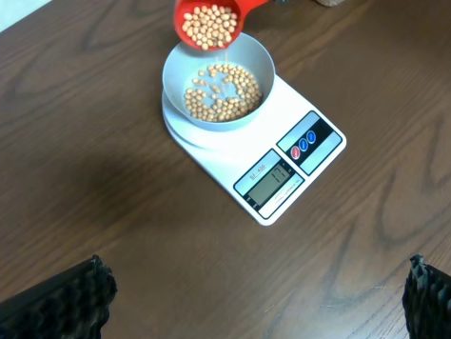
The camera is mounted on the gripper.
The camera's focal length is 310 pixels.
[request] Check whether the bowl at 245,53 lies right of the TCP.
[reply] No.
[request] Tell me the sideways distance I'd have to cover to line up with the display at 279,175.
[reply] Right by 21 mm.
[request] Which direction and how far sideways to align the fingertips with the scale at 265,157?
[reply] Right by 5 mm.
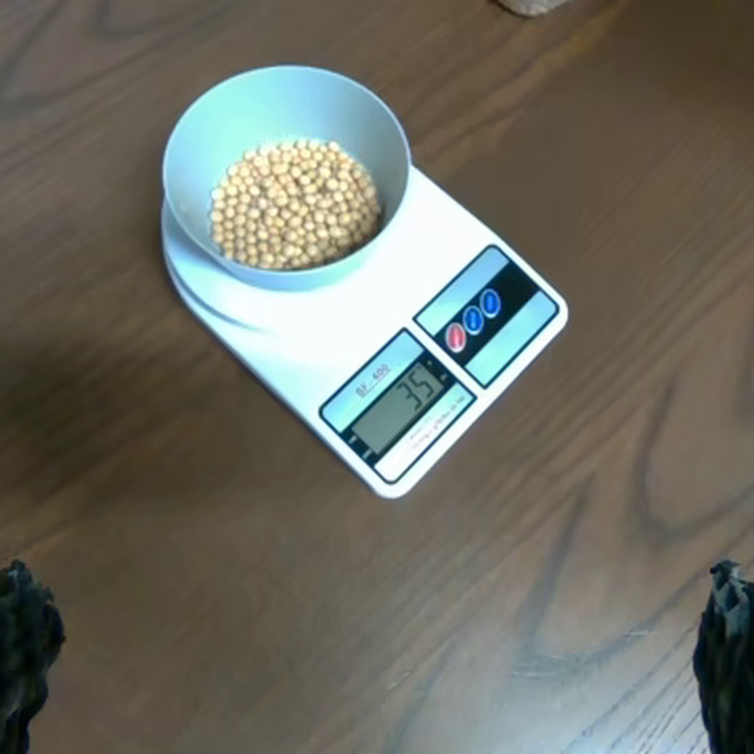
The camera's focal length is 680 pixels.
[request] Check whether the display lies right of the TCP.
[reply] Yes.
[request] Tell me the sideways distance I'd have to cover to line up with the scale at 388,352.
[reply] Right by 3 mm.
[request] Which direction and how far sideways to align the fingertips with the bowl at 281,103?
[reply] Left by 54 mm.
